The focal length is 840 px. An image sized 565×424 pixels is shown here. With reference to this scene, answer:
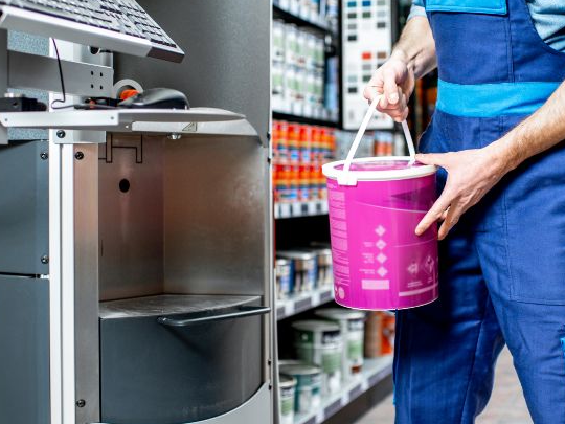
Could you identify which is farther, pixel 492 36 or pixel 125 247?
pixel 125 247

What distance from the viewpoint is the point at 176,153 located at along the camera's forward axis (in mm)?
2035

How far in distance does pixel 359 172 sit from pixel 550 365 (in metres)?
0.48

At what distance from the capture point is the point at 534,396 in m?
1.53

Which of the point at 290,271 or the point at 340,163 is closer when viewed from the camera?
the point at 340,163

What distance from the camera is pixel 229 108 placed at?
2.01 metres

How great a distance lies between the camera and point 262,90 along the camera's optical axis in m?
2.10

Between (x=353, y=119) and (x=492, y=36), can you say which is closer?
(x=492, y=36)

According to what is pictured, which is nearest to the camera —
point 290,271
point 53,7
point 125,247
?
point 53,7

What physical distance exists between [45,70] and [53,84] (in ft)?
0.10

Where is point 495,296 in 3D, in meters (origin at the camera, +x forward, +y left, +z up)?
(1.58, -0.40, -0.16)

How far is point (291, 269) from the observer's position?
337cm

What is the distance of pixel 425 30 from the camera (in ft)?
6.01

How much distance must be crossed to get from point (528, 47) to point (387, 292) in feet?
1.65

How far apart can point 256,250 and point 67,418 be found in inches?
23.6

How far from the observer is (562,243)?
4.83 ft

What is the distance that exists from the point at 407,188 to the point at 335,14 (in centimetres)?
269

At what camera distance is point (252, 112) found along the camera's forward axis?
206cm

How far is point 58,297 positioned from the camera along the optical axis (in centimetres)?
156

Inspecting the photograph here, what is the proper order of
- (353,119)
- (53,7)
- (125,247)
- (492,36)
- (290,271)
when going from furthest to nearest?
(353,119) → (290,271) → (125,247) → (492,36) → (53,7)

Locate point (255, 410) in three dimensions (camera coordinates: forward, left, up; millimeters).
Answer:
(1937, 61, -456)

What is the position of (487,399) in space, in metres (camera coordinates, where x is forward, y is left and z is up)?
(1.78, -0.43, -0.40)

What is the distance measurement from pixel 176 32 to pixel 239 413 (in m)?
0.88
